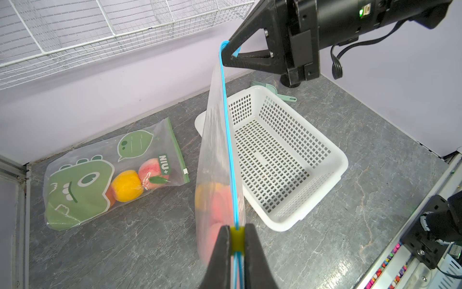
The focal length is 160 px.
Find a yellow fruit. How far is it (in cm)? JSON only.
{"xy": [127, 187], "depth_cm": 39.7}
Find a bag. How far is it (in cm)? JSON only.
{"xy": [111, 172], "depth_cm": 40.8}
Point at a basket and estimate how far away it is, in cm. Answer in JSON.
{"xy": [294, 165], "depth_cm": 49.8}
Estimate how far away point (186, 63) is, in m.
0.605
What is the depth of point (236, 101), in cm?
52.0
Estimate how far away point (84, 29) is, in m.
0.393
